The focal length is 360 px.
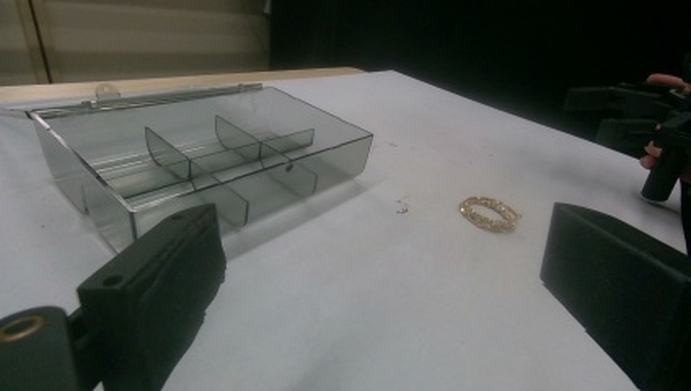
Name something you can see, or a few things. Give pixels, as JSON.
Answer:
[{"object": "organizer box", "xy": [202, 158]}, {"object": "bracelet", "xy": [491, 214]}]

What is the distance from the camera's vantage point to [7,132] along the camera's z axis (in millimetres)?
266

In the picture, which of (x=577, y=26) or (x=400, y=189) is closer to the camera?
(x=400, y=189)

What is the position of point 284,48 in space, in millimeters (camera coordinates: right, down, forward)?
(-258, -621, 1482)

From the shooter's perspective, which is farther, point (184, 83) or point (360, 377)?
point (184, 83)

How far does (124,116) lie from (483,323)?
0.884 ft

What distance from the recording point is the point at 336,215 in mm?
255

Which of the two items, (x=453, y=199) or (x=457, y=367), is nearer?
(x=457, y=367)

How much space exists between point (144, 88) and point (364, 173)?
1.007 ft

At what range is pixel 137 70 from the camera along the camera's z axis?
1.309 m

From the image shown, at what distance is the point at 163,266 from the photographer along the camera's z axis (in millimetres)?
63

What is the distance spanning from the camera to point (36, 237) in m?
0.189

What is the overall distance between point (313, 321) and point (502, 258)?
0.150m

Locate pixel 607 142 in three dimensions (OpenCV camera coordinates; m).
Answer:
(0.233, -0.048, 0.312)

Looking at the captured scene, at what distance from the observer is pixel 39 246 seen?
0.184 meters

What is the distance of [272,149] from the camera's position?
0.941 feet

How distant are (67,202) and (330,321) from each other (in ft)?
0.579

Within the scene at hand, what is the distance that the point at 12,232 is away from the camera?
189 millimetres
